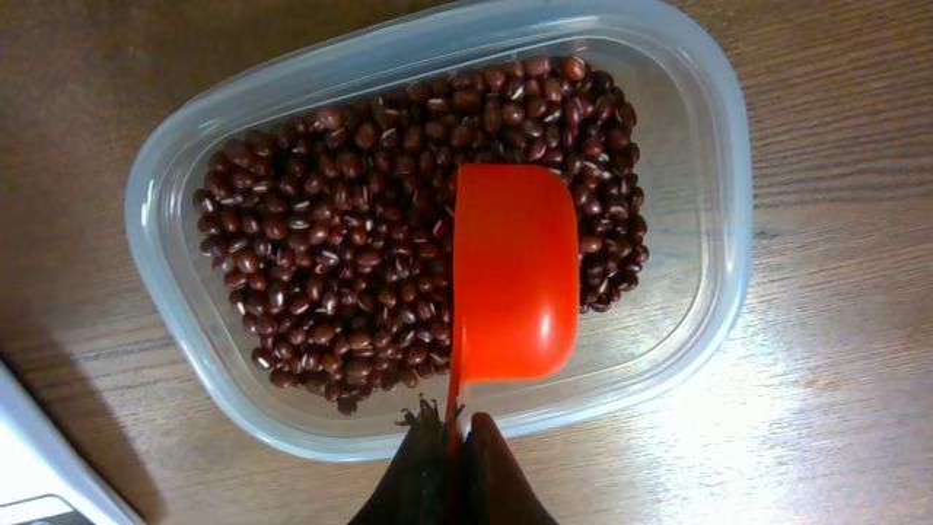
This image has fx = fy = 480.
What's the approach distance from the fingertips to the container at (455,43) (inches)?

1.8

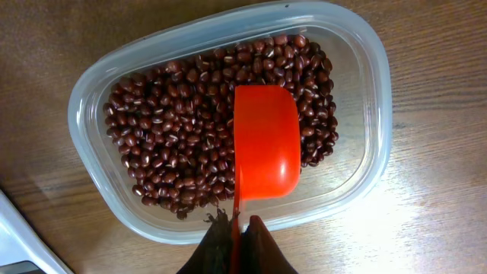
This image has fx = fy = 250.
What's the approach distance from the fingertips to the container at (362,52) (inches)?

1.8

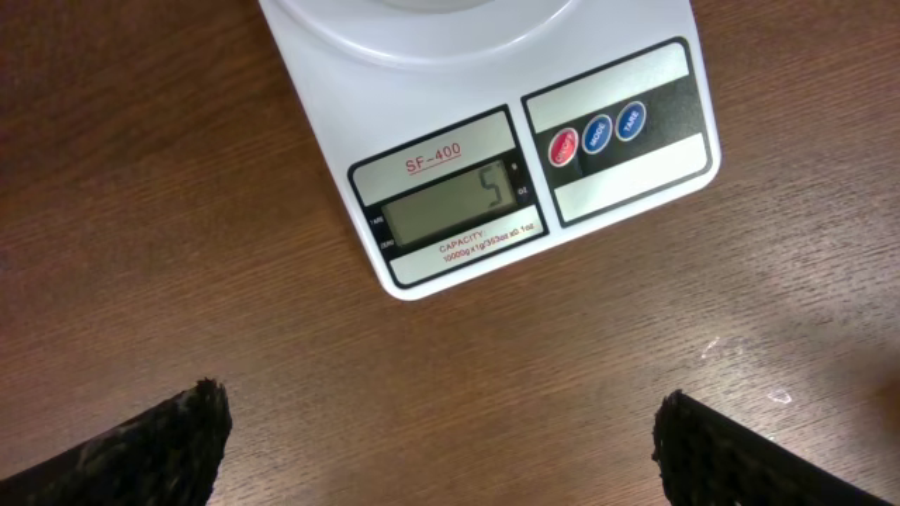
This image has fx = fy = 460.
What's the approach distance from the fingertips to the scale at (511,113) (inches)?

4.5

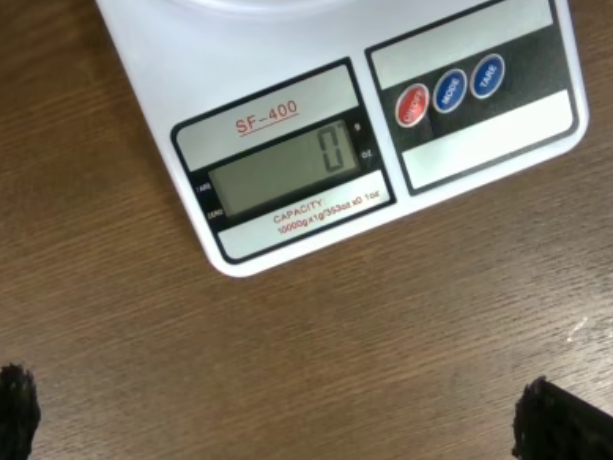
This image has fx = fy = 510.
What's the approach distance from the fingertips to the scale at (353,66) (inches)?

4.5

